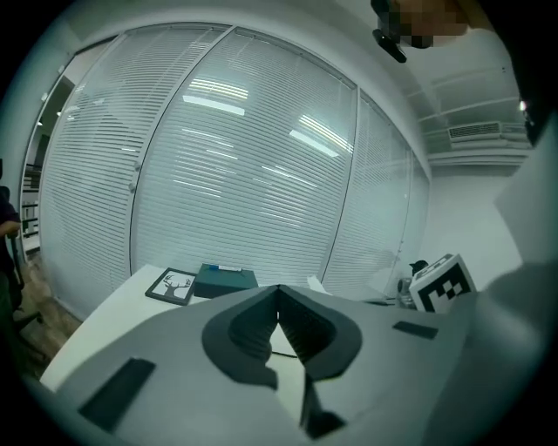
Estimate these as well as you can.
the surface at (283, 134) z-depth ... 57.4 centimetres.
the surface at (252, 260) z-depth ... 60.3 centimetres.
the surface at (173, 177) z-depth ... 44.4 centimetres.
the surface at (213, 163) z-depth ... 49.2 centimetres.
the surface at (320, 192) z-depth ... 68.1 centimetres.
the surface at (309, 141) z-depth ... 62.3 centimetres.
